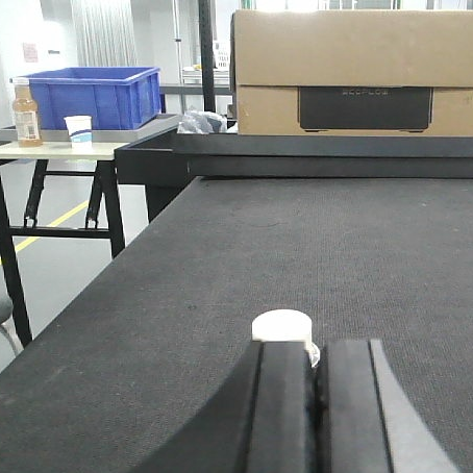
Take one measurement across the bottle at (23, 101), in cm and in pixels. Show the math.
True size ≈ 17.4 cm
Endpoints: (21, 77), (29, 146)
Apparent size = √((29 - 21)² + (146 - 77)²) = 69 px
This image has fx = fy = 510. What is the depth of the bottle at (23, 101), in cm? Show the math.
Depth = focal length × true size / apparent size = 510 × 17.4 / 69 = 128.6 cm
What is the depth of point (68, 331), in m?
0.448
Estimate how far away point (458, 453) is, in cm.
30.6
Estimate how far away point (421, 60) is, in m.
0.887
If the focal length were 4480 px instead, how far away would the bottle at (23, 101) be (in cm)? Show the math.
Depth = focal length × true size / apparent size = 4480 × 17.4 / 69 = 1129.7 cm
